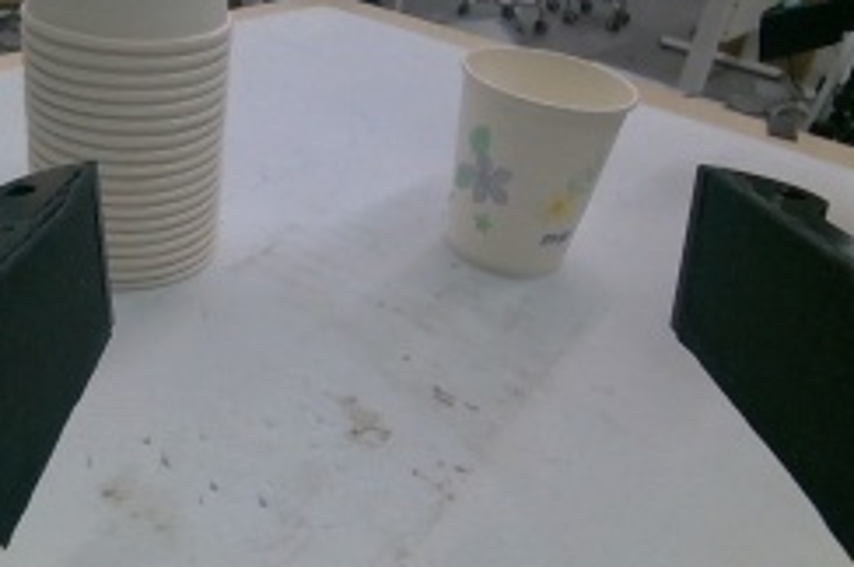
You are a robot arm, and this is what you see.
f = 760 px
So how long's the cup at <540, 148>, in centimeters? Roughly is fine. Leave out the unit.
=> 10
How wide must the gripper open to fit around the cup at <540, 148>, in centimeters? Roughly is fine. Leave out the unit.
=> 6
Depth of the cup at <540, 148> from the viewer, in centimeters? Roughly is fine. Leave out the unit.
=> 29
